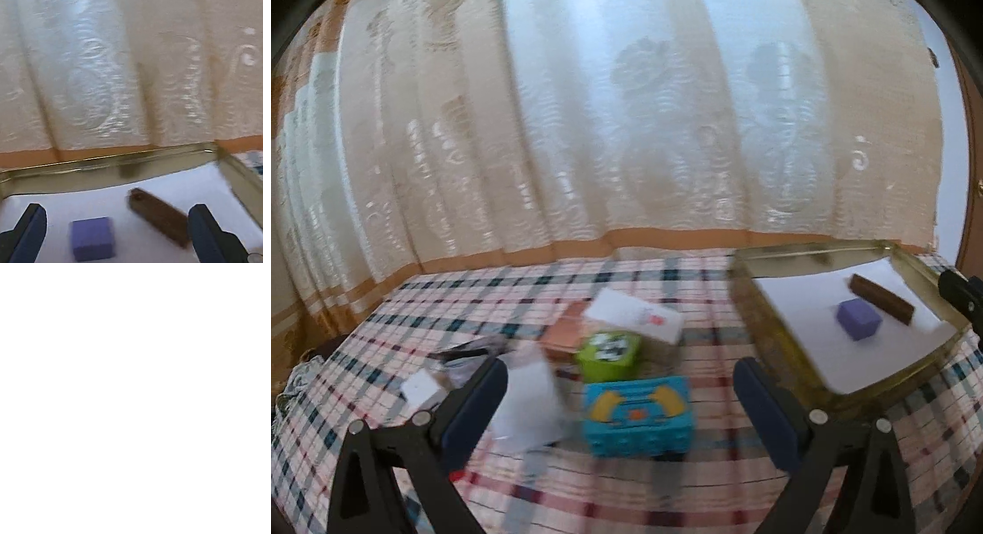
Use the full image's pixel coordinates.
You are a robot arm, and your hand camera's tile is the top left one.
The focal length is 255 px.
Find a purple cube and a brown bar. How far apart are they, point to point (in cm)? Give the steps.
Purple cube: at (93, 238), depth: about 21.5 cm
Brown bar: at (158, 222), depth: about 23.8 cm
Gap in the image plane: about 6.3 cm
Depth gap = 23.8 - 21.5 = 2.3 cm
Distance = sqrt(gap in the image plane^2 + depth gap^2) = sqrt(6.3^2 + 2.3^2) = 6.7 cm
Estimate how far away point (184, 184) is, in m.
0.302
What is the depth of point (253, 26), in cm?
28.7
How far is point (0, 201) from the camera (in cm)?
29.3
